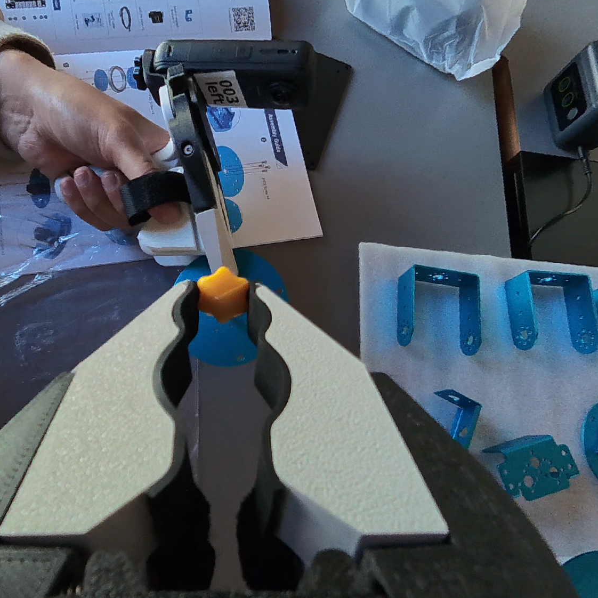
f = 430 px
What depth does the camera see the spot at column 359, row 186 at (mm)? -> 417 millimetres.
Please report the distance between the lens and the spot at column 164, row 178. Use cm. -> 26.3 centimetres.
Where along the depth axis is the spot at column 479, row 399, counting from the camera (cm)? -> 36.9 centimetres.
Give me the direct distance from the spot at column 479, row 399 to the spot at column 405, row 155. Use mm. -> 232 millimetres.
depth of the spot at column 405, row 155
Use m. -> 0.441 metres.
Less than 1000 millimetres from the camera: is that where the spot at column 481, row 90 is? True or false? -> True.
